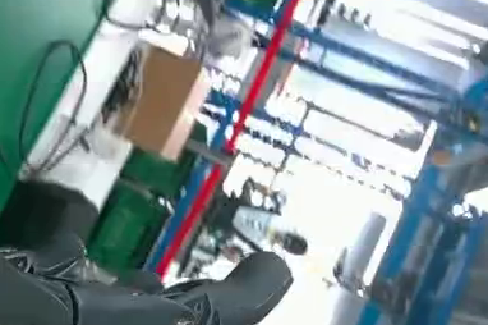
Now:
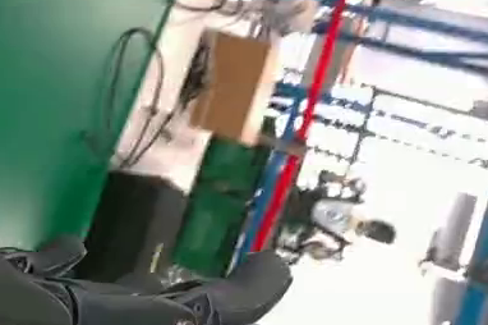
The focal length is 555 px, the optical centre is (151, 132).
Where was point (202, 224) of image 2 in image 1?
[120, 224]
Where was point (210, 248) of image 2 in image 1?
[126, 247]
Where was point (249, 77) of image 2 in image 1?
[177, 95]
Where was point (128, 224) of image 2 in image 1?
[30, 235]
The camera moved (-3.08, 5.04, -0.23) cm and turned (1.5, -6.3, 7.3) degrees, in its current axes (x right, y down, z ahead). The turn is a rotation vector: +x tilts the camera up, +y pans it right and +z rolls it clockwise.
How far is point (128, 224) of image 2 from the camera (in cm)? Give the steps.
Same point in image 1: (30, 235)
Lens distortion: small
Corrected for the turn = (30, 235) rotated by (-1.5, 6.3, -7.3) degrees = (107, 259)
Disparity in y = 259 - 224 = 35 px
Pixels from centre = 259 - 132 = 127 px
Depth = (focal length · move down - pixels from centre · move ahead) / disparity = (555 · 5.04 - 127 · (-0.23)) / 35 = (2797.2 - (-29.21)) / 35 = 2826.41 / 35 = 80.8 cm
